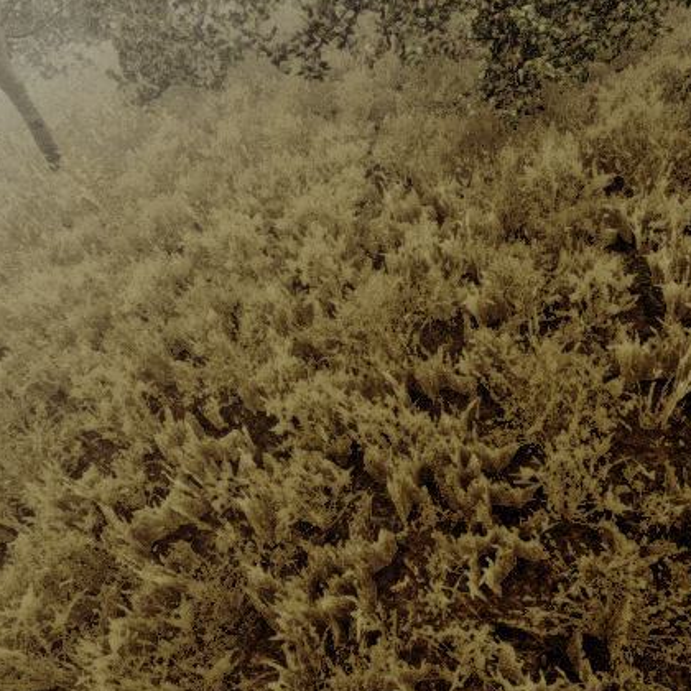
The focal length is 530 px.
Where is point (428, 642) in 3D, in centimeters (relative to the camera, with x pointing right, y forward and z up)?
(39, 245, -139)

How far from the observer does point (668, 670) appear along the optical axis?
7.03ft

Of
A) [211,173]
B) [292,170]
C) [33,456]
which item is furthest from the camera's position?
[211,173]

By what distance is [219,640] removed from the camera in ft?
8.27

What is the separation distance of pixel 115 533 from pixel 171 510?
333 millimetres

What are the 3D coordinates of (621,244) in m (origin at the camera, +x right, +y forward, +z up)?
(2.04, 3.98, 0.75)

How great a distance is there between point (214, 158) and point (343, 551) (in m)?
5.53

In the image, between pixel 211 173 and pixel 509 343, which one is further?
pixel 211 173

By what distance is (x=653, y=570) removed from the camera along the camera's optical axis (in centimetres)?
241

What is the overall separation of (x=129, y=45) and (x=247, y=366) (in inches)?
267

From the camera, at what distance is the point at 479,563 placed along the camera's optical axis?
2.57m

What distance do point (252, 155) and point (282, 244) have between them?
276 cm

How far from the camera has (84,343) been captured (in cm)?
464

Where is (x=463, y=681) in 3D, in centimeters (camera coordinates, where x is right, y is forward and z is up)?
(50, 223, -144)

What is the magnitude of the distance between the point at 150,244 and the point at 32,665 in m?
4.40

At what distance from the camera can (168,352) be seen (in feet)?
14.3

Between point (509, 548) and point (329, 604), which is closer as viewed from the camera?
point (329, 604)

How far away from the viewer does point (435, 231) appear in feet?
14.0

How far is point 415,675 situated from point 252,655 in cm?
86

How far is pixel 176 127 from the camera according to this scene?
25.2 ft

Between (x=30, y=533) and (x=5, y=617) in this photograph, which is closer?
(x=5, y=617)

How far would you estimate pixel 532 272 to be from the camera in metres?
3.46

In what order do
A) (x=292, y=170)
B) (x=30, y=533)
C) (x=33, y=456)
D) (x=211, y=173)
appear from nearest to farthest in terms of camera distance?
(x=30, y=533) → (x=33, y=456) → (x=292, y=170) → (x=211, y=173)
